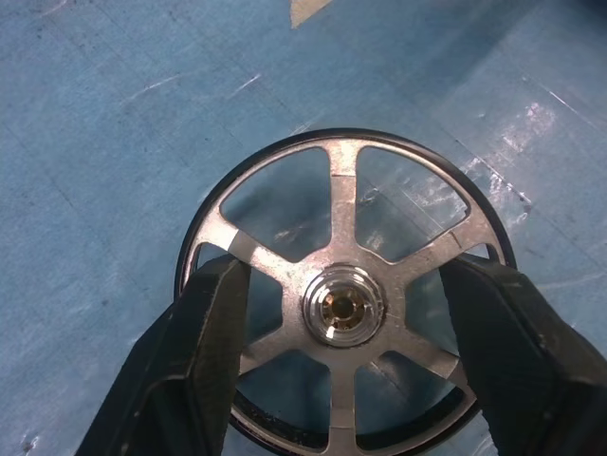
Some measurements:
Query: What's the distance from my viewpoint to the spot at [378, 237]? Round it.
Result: 12 cm
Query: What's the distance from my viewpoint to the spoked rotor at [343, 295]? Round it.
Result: 9 cm
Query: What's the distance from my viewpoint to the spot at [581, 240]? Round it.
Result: 12 cm
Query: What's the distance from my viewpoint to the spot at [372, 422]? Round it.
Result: 11 cm
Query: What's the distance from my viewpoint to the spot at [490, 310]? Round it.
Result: 8 cm
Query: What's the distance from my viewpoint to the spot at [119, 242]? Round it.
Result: 12 cm
